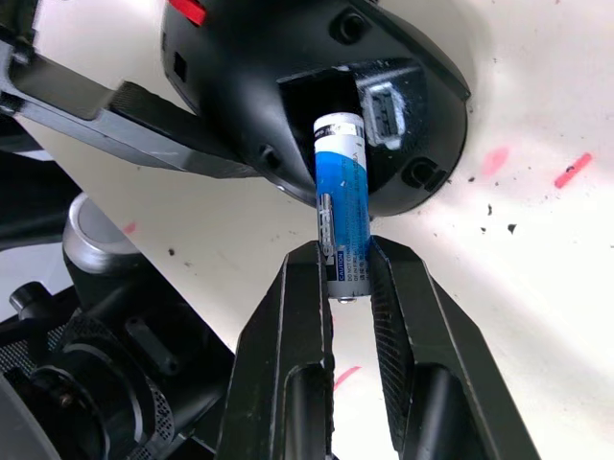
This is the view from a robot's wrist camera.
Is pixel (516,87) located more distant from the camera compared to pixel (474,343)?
yep

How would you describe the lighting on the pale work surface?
Bright, with some soft shadows

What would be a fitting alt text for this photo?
A black robotic gripper holds a blue cylindrical battery at the open compartment of a rounded black device.

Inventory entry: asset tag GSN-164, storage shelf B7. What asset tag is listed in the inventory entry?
GSN-164

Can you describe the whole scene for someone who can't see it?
Two black gripper fingers hold a blue battery with a whitish end at an opening in a rounded black device. The device rests on a pale surface marked with red streaks and dark specks. More black mechanical equipment fills the left side of the view.

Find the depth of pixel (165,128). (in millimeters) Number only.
102

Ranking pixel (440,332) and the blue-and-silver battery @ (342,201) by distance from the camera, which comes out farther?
blue-and-silver battery @ (342,201)

